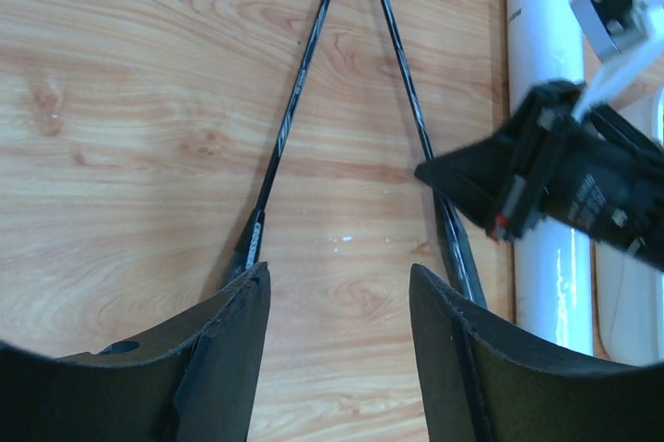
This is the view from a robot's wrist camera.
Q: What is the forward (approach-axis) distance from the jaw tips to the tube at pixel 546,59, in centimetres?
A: around 27.3 cm
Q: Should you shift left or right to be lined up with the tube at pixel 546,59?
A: right
